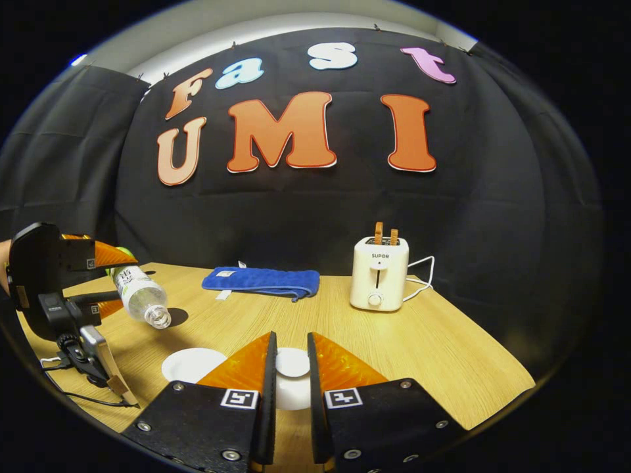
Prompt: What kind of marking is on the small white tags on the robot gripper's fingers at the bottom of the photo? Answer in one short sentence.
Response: The tags carry square black-and-white marker patterns.

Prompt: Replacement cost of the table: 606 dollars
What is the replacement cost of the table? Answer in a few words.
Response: 606 dollars

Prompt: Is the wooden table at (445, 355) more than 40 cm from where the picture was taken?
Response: No.

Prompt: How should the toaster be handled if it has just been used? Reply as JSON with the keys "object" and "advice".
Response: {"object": "toaster", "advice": "Let it cool, unplug it, and avoid touching the hot slots on top."}

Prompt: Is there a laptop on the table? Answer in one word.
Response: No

